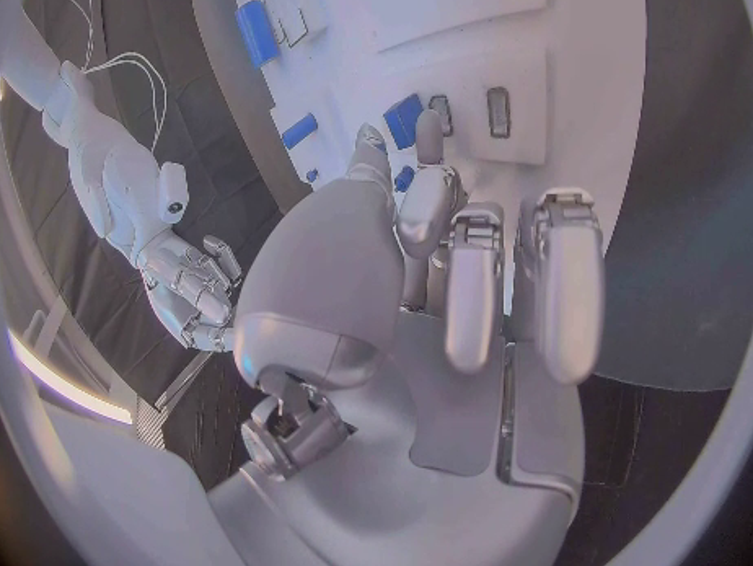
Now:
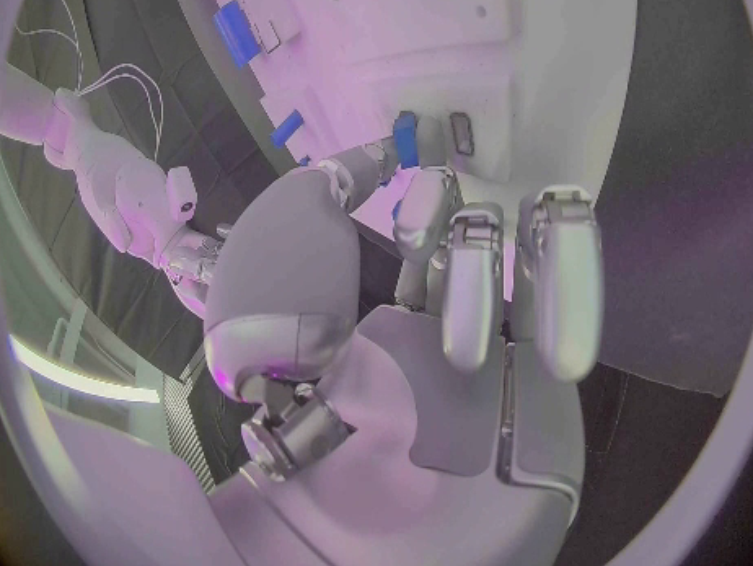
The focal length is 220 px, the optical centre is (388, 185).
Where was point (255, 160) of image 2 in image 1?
[253, 187]
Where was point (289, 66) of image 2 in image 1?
[308, 66]
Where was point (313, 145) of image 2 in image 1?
[323, 154]
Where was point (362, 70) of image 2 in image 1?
[392, 59]
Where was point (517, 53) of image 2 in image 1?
[551, 25]
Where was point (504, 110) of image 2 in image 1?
[541, 81]
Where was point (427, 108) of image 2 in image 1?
[462, 87]
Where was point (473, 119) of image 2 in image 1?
[511, 94]
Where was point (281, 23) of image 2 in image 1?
[309, 13]
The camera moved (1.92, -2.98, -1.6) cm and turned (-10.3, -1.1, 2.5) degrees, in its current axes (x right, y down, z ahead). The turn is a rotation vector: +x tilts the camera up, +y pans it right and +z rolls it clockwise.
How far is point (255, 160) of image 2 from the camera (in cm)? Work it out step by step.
In image 1: (253, 187)
Lens distortion: too large to triangulate
Estimated depth ≈ 111.0 cm
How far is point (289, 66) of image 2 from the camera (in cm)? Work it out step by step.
In image 1: (308, 66)
Lens distortion: too large to triangulate
Estimated depth ≈ 20.0 cm
